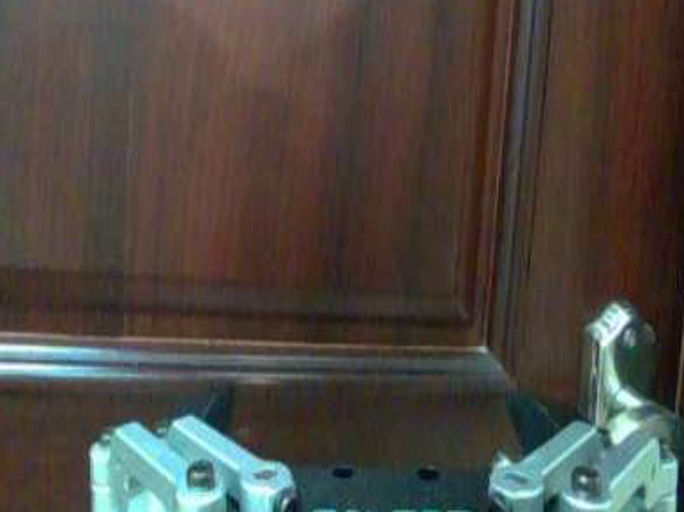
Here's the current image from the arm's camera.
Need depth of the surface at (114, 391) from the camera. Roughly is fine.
around 30 cm

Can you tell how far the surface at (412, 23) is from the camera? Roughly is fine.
around 32 cm

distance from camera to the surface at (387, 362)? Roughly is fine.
around 33 cm

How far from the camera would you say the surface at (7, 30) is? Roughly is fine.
around 28 cm

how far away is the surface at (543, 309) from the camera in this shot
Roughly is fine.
around 35 cm

